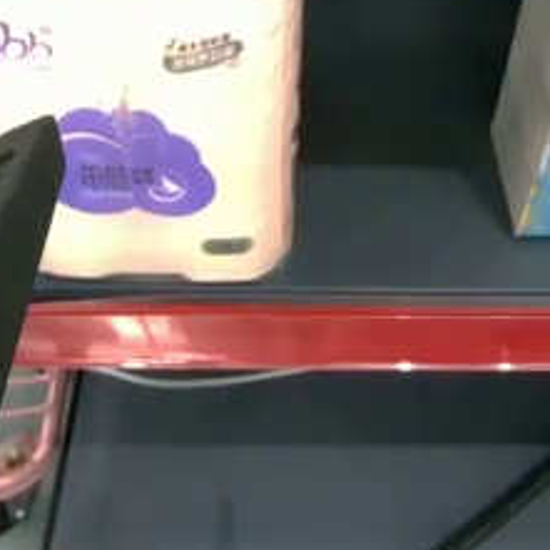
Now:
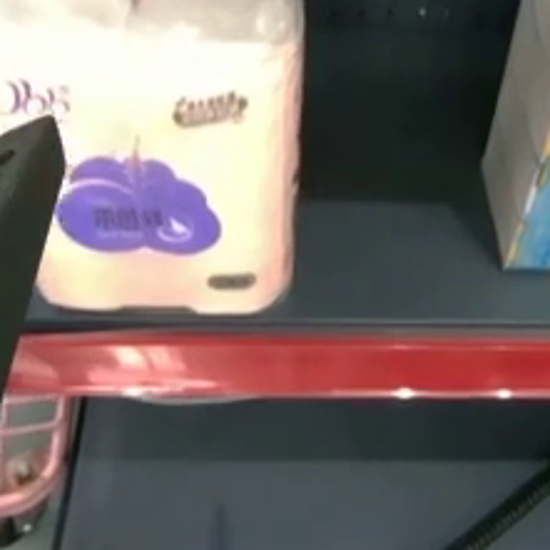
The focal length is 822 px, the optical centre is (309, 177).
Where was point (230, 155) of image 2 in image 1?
[224, 104]
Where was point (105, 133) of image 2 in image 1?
[91, 81]
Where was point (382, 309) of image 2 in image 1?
[386, 277]
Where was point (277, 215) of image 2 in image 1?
[275, 173]
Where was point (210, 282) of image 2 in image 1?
[204, 246]
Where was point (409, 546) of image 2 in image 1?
[413, 531]
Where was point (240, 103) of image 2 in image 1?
[235, 46]
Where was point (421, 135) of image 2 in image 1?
[427, 99]
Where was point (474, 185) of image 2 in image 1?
[483, 149]
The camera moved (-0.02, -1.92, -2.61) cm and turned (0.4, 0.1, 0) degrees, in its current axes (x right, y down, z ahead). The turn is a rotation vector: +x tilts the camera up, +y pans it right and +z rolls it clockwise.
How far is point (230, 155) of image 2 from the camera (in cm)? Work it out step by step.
Match in image 1: (224, 104)
Lens distortion: small
With the camera's turn undone = (224, 104) rotated by (-0.4, -0.1, 0) degrees = (223, 110)
Shift in y = 110 − 155 = -45 px
Pixels from centre = 110 − 177 = -67 px
Depth = (focal length × move down − pixels from centre × move ahead) / shift = (822 × (-1.92) − (-67) × (-2.61)) / (-45) = (-1578.24 − 174.87) / (-45) = -1753.11 / (-45) = 39.0 cm
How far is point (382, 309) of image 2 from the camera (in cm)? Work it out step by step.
Match in image 1: (386, 277)
Lens distortion: small
With the camera's turn undone = (386, 277) rotated by (-0.4, -0.1, 0) degrees = (385, 283)
Shift in y = 283 − 309 = -26 px
Pixels from centre = 283 − 177 = 106 px
Depth = (focal length × move down − pixels from centre × move ahead) / shift = (822 × (-1.92) − 106 × (-2.61)) / (-26) = (-1578.24 − (-276.66)) / (-26) = -1301.58 / (-26) = 50.1 cm
